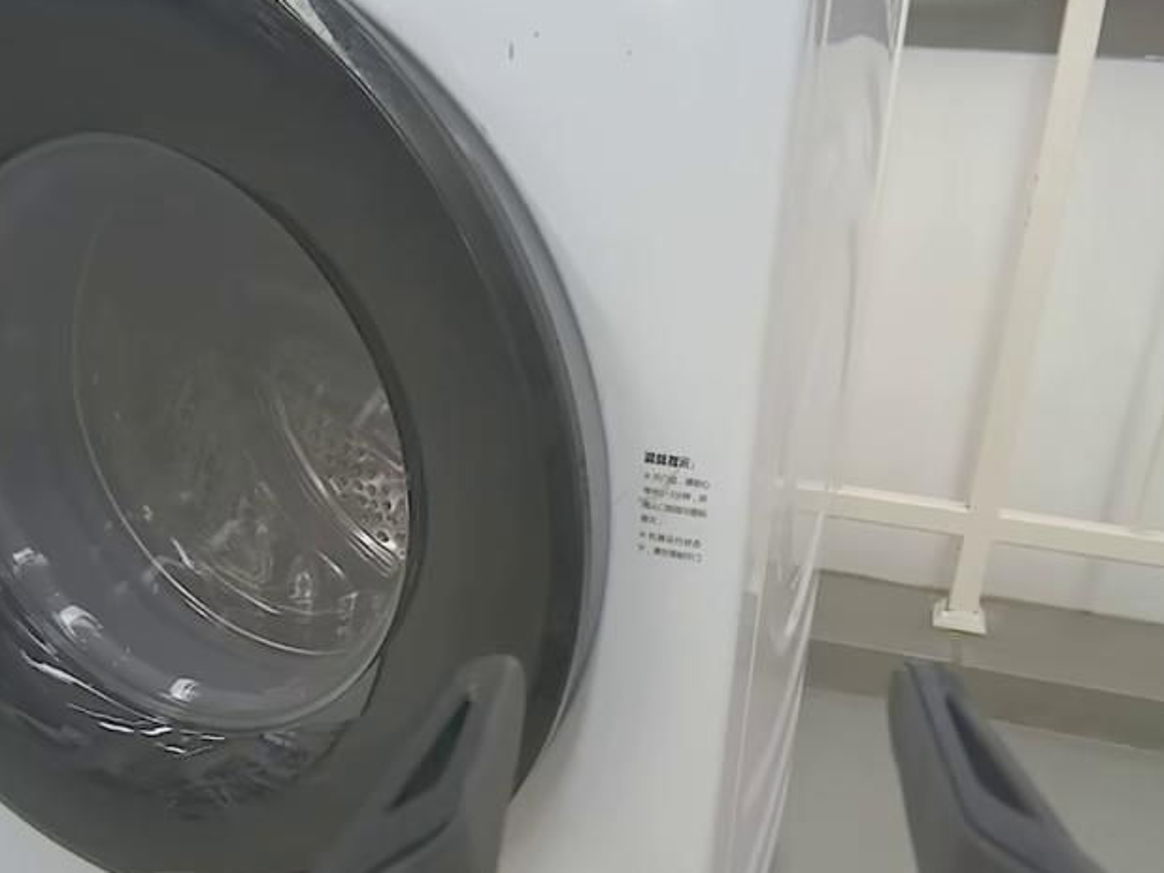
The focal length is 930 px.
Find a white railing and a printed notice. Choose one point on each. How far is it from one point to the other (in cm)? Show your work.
White railing: pixel (983, 523), depth ≈ 121.5 cm
Printed notice: pixel (672, 510), depth ≈ 39.9 cm
Gap in the image plane ≈ 41.1 cm
Depth gap = 121.5 − 39.9 = 81.6 cm
Distance = √(gap in the image plane² + depth gap²) = √(41.1² + 81.6²) = 91.4 cm
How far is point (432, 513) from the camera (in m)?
0.406
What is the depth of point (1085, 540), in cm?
118.4
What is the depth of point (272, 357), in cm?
46.5
